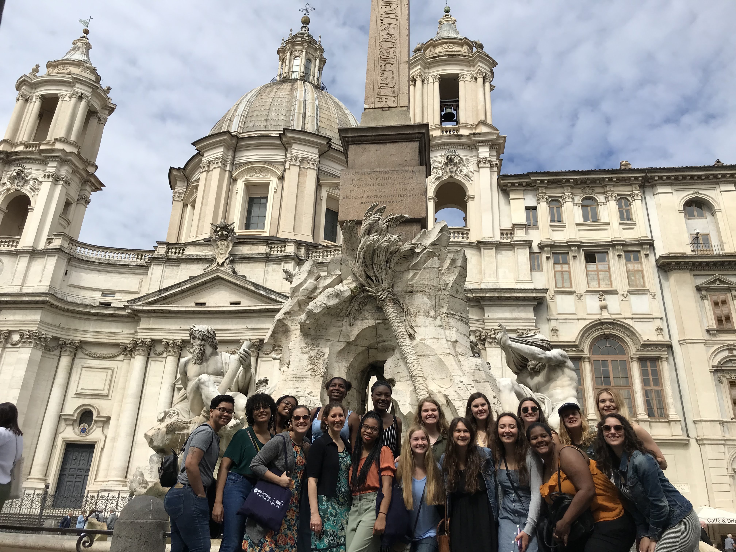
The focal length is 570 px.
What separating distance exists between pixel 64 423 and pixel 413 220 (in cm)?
2556

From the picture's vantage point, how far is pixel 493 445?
409 centimetres

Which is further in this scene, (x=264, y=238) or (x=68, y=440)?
(x=264, y=238)

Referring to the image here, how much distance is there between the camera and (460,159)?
94.8ft

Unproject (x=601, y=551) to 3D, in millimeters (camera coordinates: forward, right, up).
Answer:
(3422, 1411, -1663)

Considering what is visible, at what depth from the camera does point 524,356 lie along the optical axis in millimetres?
8664

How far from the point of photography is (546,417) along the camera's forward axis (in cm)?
719

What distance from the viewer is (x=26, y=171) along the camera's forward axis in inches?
1238

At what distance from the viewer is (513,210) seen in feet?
91.7

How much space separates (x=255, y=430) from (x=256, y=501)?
2.21ft

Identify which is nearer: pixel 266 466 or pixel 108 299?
pixel 266 466

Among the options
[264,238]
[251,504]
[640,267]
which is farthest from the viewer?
[264,238]

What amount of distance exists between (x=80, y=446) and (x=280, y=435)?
27.5 m

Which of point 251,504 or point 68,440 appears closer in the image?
point 251,504

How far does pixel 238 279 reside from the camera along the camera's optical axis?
27812 mm

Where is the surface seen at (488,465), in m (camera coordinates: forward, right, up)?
(4.05, 0.86, -1.35)

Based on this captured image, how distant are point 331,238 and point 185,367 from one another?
27.3 m

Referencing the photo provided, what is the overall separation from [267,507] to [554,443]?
2.05 meters

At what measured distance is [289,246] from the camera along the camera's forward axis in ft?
97.5

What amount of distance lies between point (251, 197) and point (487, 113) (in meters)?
15.6

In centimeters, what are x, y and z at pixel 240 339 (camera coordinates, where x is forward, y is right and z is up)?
(2748, -620, -308)

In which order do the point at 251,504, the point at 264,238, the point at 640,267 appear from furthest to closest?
the point at 264,238, the point at 640,267, the point at 251,504

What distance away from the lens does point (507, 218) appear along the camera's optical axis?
28.1 m
